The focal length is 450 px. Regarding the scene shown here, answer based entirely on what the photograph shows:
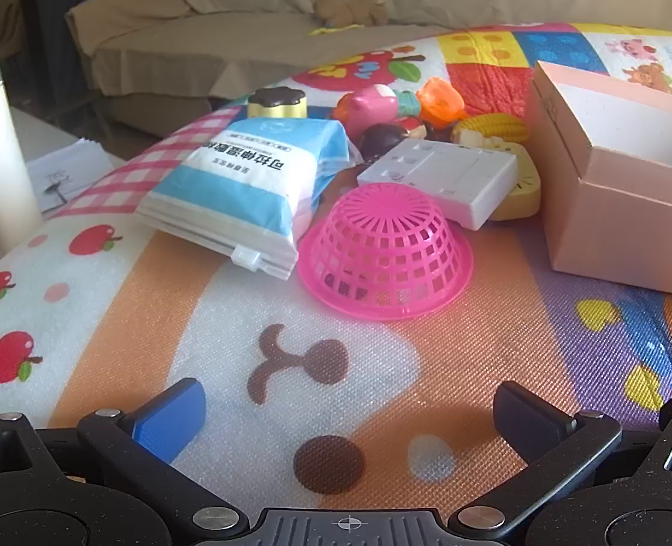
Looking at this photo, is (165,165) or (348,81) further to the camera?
(348,81)

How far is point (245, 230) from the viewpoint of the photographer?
19.6 cm

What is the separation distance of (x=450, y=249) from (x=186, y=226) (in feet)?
0.404

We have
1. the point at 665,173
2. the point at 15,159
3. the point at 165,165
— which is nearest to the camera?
the point at 665,173

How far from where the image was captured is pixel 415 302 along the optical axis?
190 mm

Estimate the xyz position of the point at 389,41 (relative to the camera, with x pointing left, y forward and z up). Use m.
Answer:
(-0.140, 1.080, 0.615)

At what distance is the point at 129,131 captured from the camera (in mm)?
1736

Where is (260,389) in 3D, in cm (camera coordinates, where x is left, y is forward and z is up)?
(2.8, 16.1, -4.3)

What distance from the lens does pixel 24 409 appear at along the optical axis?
145 mm

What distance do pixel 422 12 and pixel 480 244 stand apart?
136.3 cm

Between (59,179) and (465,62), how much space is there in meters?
0.573

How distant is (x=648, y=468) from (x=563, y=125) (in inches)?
7.61

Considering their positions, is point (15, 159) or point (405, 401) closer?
point (405, 401)

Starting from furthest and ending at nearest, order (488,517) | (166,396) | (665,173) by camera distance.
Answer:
(665,173)
(166,396)
(488,517)

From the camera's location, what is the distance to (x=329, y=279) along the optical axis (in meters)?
0.199

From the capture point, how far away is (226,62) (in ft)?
3.661

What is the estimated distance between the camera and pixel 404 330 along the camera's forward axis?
0.184 m

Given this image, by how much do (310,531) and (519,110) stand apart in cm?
43.8

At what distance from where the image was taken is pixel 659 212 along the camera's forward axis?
16.6cm

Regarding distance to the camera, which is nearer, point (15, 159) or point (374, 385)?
point (374, 385)

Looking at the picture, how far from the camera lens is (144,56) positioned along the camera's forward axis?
4.520ft

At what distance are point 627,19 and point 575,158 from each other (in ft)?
3.840

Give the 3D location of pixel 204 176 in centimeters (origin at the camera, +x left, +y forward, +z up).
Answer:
(6.4, 20.9, 4.7)
